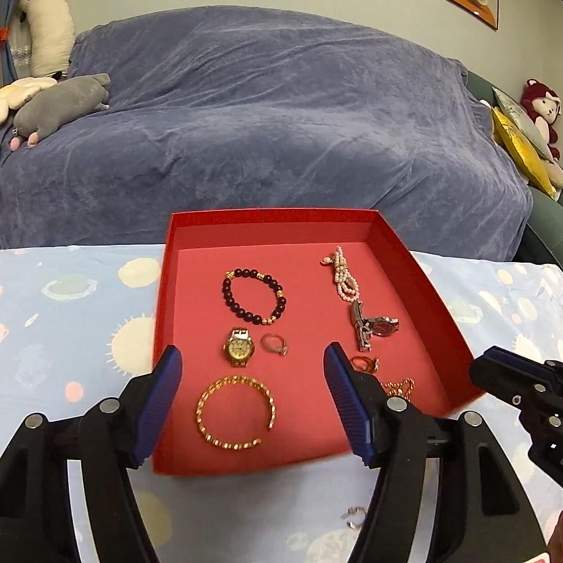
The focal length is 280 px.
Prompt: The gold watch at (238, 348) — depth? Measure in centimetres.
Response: 20.8cm.

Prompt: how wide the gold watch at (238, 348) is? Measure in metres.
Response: 0.022m.

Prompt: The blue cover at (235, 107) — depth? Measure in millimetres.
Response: 808mm.

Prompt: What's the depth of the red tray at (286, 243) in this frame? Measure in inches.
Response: 12.7in.

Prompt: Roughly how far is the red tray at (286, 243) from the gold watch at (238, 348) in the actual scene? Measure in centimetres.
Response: 15.8cm.

